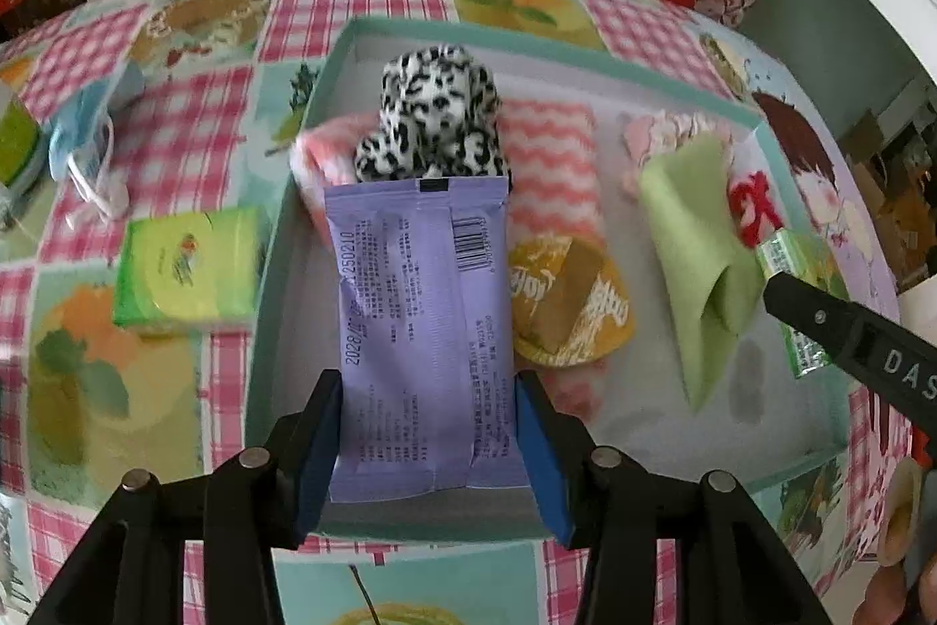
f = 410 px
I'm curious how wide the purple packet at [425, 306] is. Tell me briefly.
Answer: About 5.0 centimetres, judging by the image.
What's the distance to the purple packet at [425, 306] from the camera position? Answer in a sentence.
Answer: It's 11.9 centimetres away.
